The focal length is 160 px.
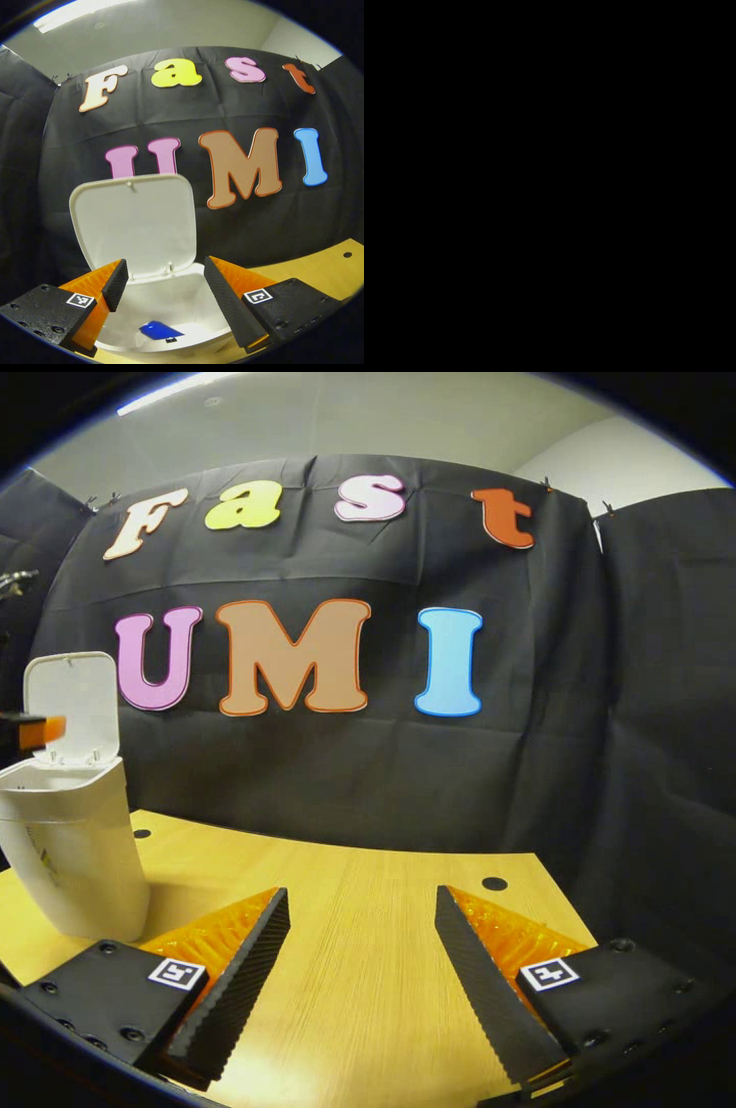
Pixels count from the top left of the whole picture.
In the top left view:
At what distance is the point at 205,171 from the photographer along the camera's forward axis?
560 millimetres

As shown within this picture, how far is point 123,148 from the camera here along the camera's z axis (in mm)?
582

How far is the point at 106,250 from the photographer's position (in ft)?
0.681

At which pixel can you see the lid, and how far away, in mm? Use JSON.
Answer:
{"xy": [136, 222], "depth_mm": 222}

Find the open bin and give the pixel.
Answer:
(164, 303)

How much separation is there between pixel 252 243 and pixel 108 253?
1.831 ft

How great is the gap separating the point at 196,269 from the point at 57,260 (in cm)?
84.4

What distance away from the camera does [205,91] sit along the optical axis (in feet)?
1.867

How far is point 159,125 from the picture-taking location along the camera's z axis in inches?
22.62

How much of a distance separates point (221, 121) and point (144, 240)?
53.4 centimetres

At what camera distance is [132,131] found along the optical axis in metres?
0.583

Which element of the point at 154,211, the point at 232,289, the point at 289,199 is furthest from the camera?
the point at 289,199

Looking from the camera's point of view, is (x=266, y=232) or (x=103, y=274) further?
(x=266, y=232)

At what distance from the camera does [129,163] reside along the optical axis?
58.4cm

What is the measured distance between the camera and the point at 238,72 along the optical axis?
55.1cm

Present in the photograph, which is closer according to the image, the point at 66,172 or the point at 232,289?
the point at 232,289

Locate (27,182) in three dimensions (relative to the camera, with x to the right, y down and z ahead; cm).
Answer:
(-74.0, -0.1, 50.1)

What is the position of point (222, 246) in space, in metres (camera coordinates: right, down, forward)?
(0.166, 0.288, 0.576)

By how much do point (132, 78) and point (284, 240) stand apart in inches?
42.72
